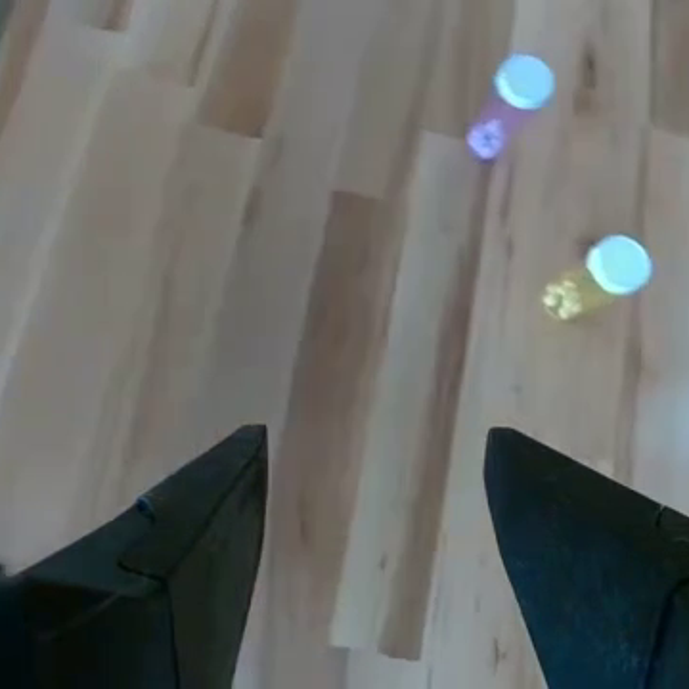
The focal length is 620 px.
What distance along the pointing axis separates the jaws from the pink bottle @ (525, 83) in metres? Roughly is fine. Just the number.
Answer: 0.23
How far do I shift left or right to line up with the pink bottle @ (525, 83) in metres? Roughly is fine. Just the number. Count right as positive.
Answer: 0.08
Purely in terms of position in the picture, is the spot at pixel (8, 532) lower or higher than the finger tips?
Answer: lower
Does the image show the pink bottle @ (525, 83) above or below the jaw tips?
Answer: above
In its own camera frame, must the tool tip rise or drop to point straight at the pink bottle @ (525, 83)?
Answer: up
